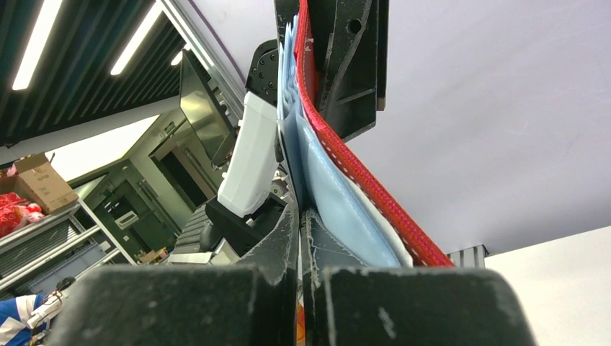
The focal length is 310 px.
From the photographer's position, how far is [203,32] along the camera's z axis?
71.1 centimetres

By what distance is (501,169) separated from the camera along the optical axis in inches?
23.23

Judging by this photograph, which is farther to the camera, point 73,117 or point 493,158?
point 73,117

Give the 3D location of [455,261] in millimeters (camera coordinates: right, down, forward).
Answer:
(329, 190, 675)

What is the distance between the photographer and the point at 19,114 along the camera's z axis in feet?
9.176

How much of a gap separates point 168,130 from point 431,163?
446.0 centimetres

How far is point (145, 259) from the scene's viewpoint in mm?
4262

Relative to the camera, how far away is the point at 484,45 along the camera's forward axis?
515 mm

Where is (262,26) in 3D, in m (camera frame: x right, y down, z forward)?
(-0.088, -0.315, 0.661)

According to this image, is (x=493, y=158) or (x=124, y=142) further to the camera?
(x=124, y=142)

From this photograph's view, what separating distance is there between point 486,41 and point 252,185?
0.451 metres

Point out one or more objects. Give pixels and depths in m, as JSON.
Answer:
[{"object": "blue leaves", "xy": [339, 195], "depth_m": 0.119}]

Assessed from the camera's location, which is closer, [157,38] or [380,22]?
[380,22]

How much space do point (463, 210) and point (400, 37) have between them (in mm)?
373

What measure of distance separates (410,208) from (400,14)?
0.400 metres

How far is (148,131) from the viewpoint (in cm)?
439.8

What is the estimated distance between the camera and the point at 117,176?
4236mm

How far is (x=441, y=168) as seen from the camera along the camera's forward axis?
2.084 ft
